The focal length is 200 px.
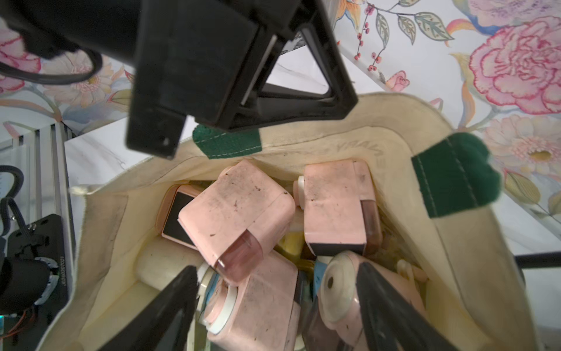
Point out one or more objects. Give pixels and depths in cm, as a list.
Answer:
- pink sharpener (266, 303): 16.5 cm

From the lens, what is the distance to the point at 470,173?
10.9 centimetres

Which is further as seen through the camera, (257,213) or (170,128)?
(257,213)

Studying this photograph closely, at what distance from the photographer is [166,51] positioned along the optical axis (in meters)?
0.062

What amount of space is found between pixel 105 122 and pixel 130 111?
53.5 cm

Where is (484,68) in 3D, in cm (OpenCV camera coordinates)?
(38.2, -16.8, 35.5)

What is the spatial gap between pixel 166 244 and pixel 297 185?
14.7cm

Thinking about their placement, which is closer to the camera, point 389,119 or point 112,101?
point 389,119

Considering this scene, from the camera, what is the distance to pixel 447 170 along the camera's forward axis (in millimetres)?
120

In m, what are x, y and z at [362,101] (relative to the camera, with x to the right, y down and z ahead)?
(0.059, -0.042, 0.131)

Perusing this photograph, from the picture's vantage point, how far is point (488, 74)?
354 millimetres

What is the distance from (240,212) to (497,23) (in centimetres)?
49.8

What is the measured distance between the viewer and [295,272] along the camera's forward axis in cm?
19.2

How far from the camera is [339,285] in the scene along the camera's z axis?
152 millimetres

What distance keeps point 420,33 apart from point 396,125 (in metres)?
0.432

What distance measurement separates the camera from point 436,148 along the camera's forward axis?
0.124 meters

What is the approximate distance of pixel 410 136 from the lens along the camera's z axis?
137 mm

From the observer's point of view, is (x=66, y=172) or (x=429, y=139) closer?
(x=429, y=139)
